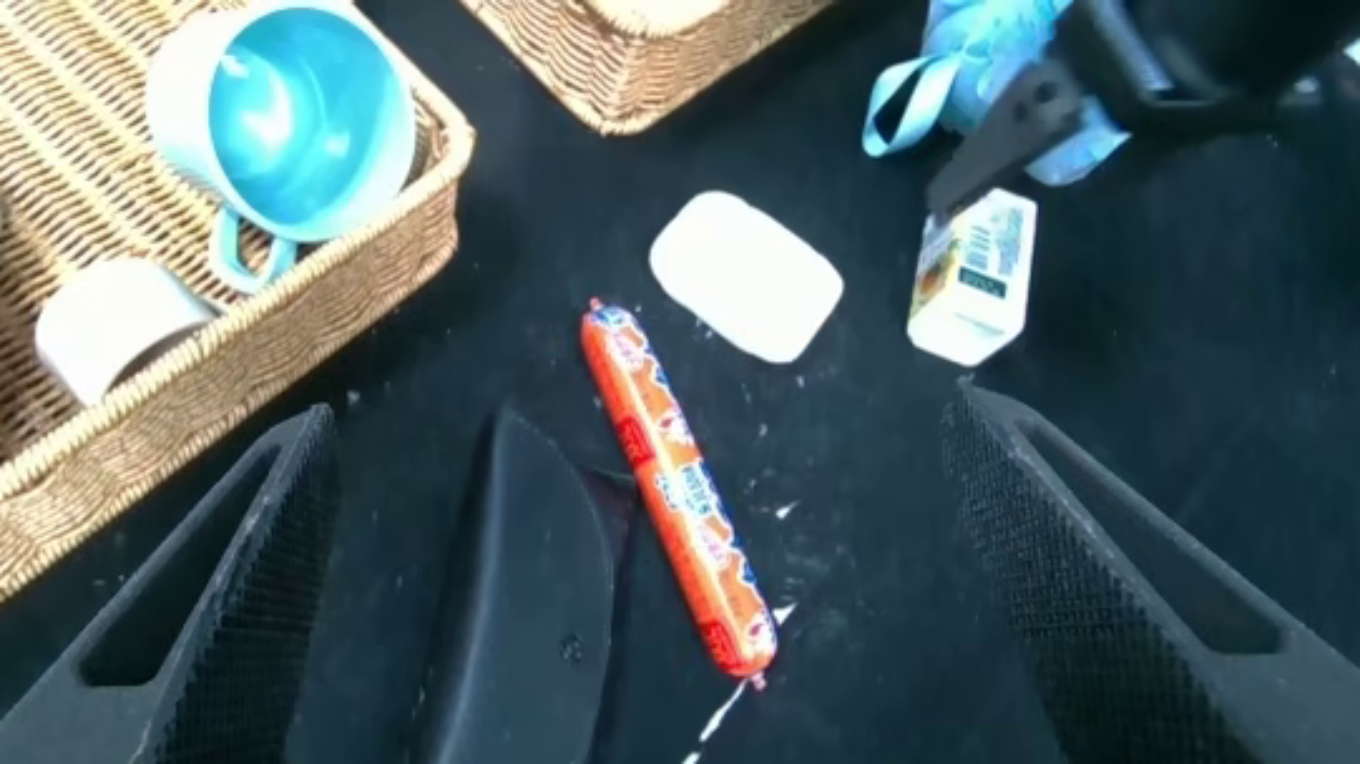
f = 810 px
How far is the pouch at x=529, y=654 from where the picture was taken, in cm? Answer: 28.1 cm.
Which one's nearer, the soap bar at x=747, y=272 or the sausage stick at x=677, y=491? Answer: It's the sausage stick.
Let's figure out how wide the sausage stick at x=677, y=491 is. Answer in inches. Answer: 1.1 in
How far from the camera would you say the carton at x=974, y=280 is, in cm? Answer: Roughly 37.4 cm from the viewpoint.
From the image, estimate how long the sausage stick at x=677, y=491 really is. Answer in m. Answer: About 0.169 m, I think.
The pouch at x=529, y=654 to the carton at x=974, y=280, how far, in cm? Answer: About 26.7 cm, straight-line.
